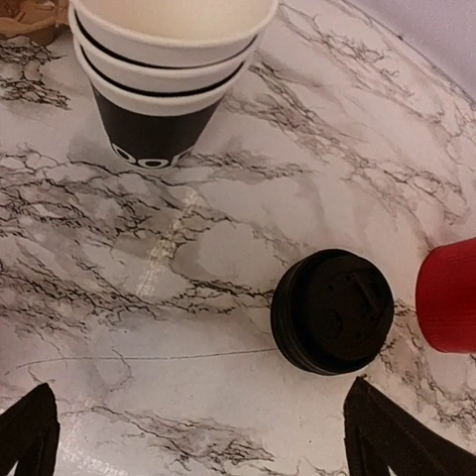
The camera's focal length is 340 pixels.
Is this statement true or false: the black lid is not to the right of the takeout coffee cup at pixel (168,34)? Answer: false
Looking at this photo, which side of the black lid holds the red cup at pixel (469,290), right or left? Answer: right
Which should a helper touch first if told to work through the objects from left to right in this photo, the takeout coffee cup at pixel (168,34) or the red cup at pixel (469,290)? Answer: the takeout coffee cup
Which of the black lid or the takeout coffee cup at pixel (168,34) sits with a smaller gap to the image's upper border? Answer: the takeout coffee cup
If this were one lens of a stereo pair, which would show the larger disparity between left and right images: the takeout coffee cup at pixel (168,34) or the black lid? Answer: the takeout coffee cup
